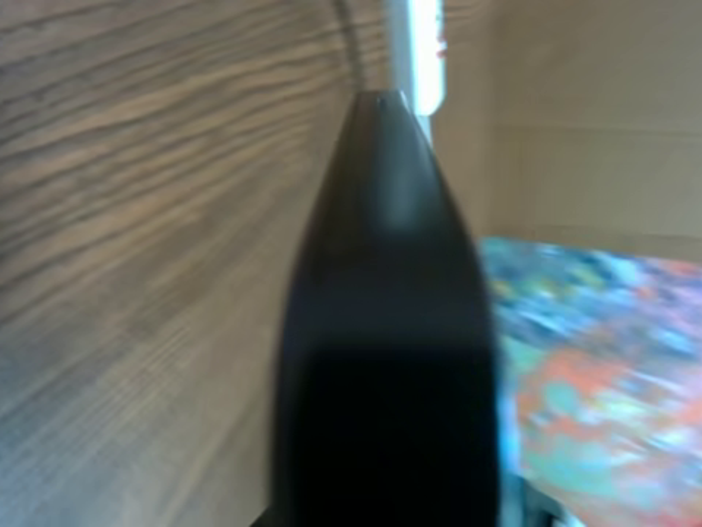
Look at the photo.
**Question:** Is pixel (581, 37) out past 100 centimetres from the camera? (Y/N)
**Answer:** N

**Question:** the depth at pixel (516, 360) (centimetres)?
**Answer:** 102.5 centimetres

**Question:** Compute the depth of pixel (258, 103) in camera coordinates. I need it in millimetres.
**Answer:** 239 millimetres

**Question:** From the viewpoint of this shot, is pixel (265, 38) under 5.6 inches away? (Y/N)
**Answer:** N

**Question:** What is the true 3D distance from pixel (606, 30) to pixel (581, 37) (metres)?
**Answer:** 0.032 metres

